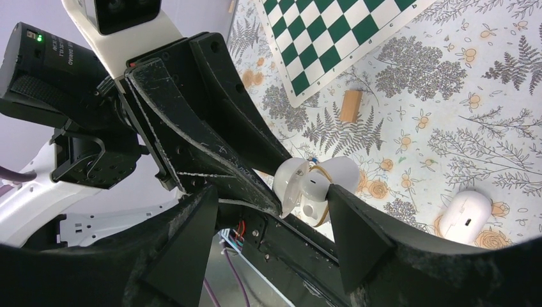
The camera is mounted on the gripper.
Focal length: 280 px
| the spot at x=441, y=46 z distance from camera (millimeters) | 367 |
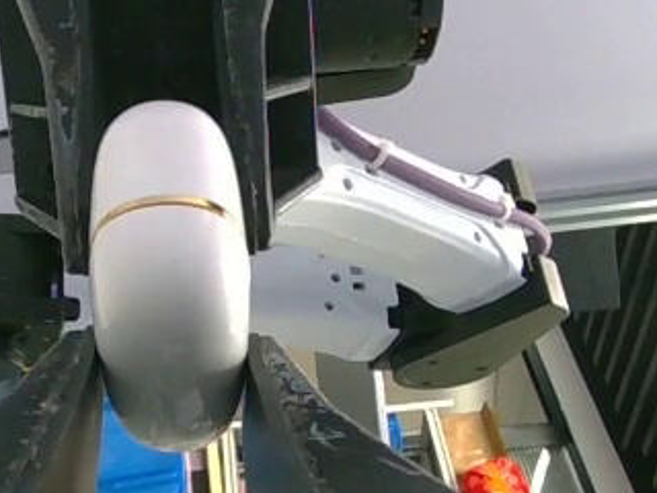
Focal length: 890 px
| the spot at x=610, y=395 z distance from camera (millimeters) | 4723 |
